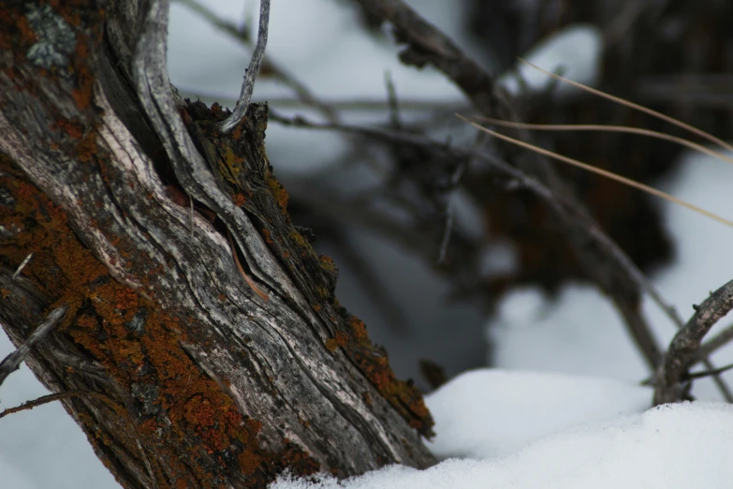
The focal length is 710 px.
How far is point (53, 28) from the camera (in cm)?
36.1
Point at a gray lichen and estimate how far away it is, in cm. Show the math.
Location: (50, 37)
Edge pixels: (40, 5), (57, 67)
Apparent size = sqrt((57 - 40)**2 + (67 - 5)**2) = 64 px
Real size ~ 3.3 cm
Depth = focal length * real size / apparent size = 710 * 3.3 / 64 = 36.6 cm
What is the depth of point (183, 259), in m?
0.416
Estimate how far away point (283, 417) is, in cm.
46.9
